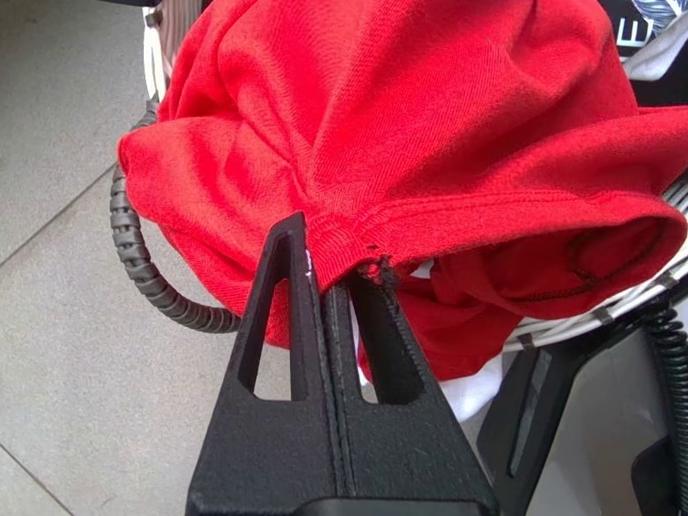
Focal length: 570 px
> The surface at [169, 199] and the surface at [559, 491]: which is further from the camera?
surface at [559, 491]
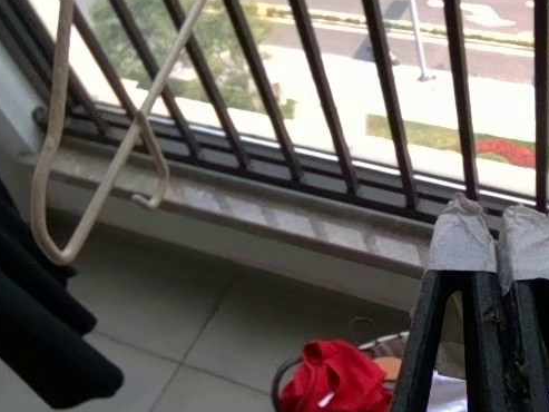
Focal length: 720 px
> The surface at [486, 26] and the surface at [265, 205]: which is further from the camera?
surface at [265, 205]
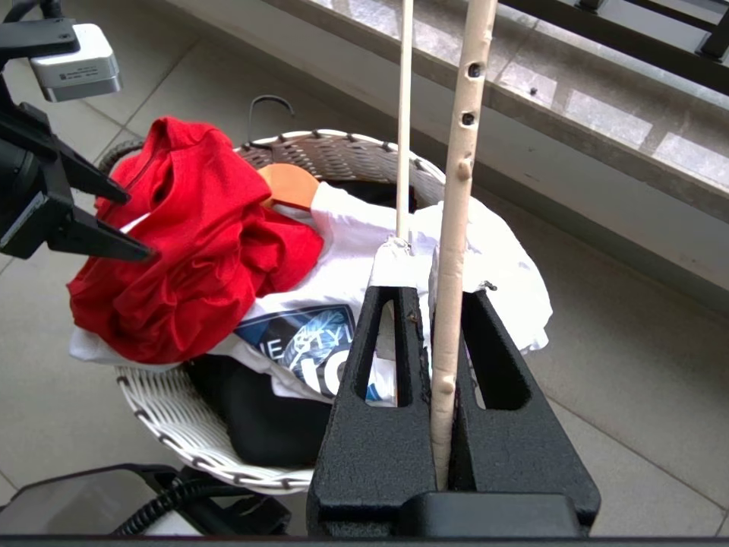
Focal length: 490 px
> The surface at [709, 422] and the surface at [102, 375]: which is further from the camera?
surface at [102, 375]
